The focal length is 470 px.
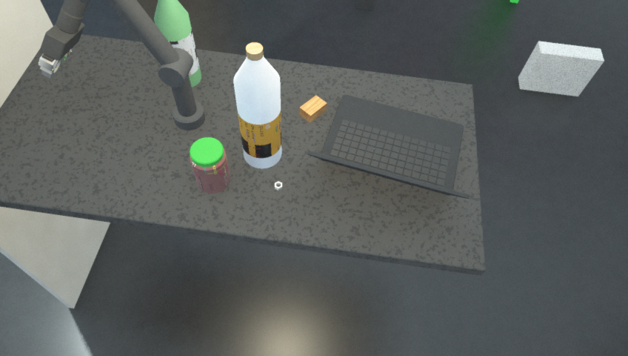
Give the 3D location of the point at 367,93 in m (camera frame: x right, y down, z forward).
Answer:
(0.138, -0.215, 1.209)

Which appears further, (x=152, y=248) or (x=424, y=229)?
(x=152, y=248)

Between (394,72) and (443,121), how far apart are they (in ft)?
3.974

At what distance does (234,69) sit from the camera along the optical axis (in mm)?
1236

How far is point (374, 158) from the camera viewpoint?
108.1 centimetres

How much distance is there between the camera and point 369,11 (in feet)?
8.366

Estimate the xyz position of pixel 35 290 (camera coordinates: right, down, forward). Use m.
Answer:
(-0.967, 0.389, 1.637)

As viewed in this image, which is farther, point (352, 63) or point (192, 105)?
point (352, 63)

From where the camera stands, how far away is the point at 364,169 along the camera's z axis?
0.879 meters

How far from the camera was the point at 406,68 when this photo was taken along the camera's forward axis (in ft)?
7.612

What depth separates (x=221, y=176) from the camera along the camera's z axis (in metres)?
0.981

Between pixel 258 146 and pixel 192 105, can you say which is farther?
pixel 192 105

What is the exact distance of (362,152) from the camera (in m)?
1.089

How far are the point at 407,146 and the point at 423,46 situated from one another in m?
1.482

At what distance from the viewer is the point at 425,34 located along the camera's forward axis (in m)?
2.466

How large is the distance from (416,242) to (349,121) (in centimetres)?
33.9

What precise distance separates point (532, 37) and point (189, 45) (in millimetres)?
2052
